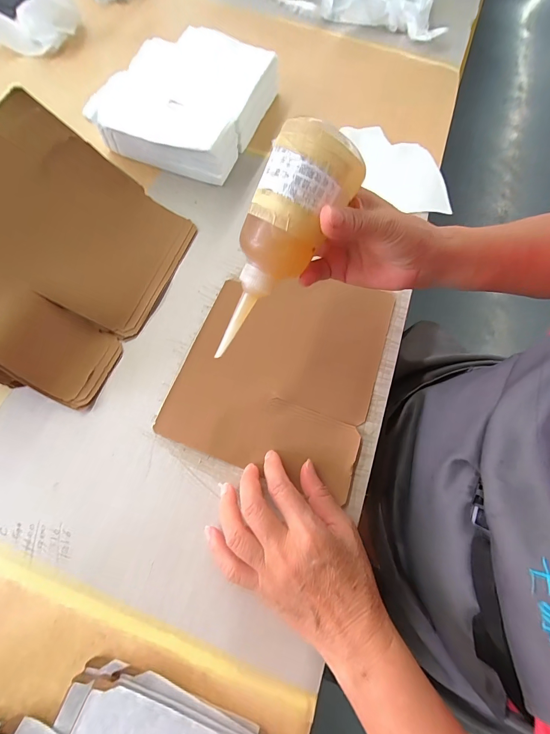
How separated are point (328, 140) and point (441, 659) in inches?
16.14

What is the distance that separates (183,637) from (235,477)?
122 mm

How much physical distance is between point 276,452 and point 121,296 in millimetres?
235

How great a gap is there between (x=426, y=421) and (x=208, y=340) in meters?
0.242

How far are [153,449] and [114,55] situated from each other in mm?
728

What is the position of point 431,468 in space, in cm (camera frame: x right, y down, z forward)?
(14.5, 9.4, 30.3)

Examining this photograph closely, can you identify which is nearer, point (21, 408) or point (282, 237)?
point (282, 237)

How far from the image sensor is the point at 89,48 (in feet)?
1.749

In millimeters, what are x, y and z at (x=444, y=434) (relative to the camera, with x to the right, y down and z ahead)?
(158, 63, 303)

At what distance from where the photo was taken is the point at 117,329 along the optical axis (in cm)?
33.7

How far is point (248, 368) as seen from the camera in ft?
1.077

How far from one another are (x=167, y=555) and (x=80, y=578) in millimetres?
68

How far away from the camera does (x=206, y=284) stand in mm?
376

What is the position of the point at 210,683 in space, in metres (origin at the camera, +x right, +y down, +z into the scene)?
(-0.049, 0.236, 0.245)

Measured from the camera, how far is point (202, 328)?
352 mm

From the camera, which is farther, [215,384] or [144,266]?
[144,266]

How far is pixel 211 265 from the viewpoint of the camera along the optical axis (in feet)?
1.266

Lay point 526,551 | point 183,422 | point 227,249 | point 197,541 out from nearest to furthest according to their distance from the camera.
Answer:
point 526,551, point 197,541, point 183,422, point 227,249

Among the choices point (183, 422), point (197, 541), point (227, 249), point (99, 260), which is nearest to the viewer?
point (197, 541)

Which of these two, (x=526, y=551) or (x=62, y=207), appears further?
(x=62, y=207)

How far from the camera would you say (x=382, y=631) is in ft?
0.751

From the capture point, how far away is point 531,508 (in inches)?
7.87

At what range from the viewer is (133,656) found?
247 millimetres
